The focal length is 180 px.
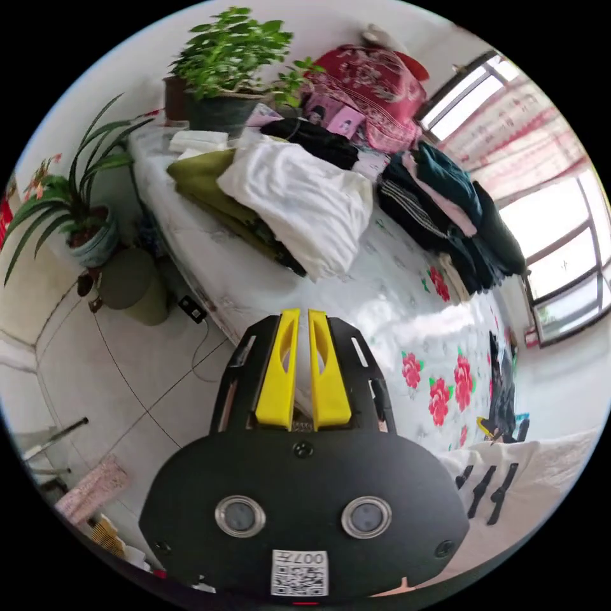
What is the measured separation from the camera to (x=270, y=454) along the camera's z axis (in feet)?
0.14

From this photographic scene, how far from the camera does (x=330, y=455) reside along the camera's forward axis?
0.04 metres
